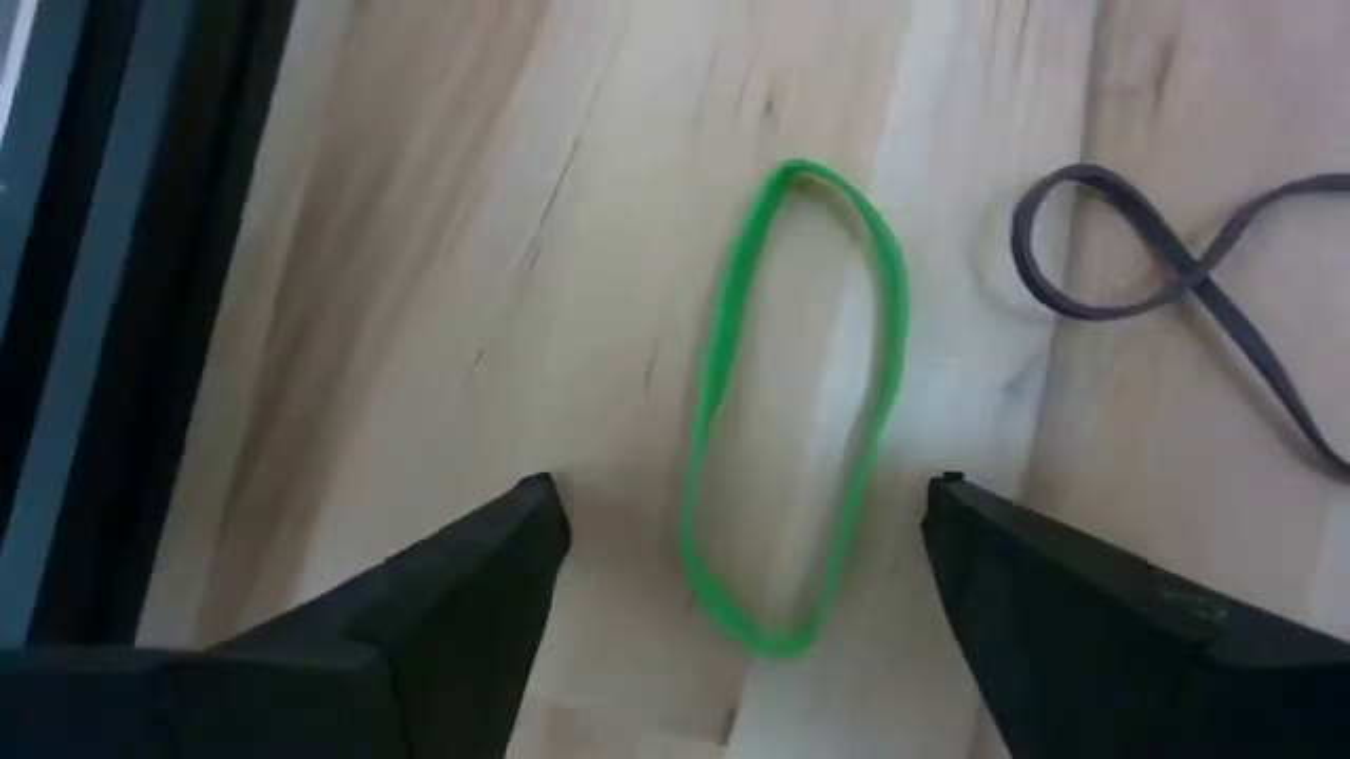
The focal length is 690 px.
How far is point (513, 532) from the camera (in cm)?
8.5
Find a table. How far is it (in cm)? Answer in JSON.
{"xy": [488, 254], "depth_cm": 10.5}
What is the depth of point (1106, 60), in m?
0.106
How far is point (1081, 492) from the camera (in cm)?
10.6
